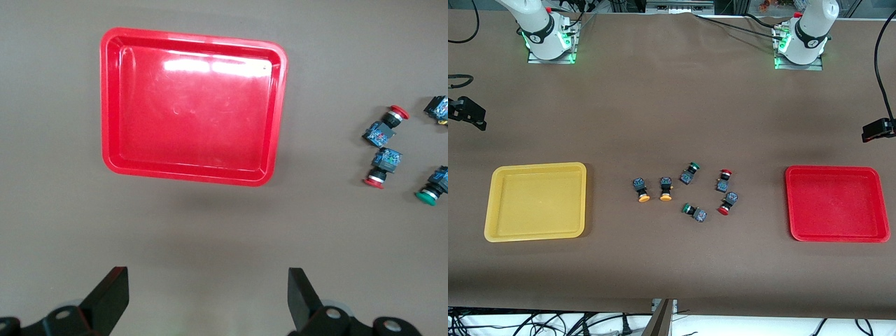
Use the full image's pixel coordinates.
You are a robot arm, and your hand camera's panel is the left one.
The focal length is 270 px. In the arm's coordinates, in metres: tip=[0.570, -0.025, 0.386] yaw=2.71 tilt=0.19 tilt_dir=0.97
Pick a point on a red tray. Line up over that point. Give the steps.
Red tray: at (111, 97)
Where the gripper would land: (226, 147)
Gap right in the picture: about -0.213 m
Gap up in the picture: about 0.103 m
Picture right, in the arm's axes = (cos(yaw), sin(yaw)) = (cos(2.71), sin(2.71)) = (-0.908, 0.418)
Picture up, in the arm's axes = (-sin(yaw), cos(yaw)) = (-0.418, -0.908)
Move = gap right * picture right + gap up * picture up = -0.213 * (-0.908, 0.418) + 0.103 * (-0.418, -0.908) = (0.150, -0.183) m
Target = tip + move = (0.570, -0.025) + (0.150, -0.183) = (0.720, -0.208) m
Length of the move = sqrt(0.150^2 + (-0.183)^2) = 0.237 m
Lined up before moving (within 0.02 m)? 0.237 >= 0.02, so no
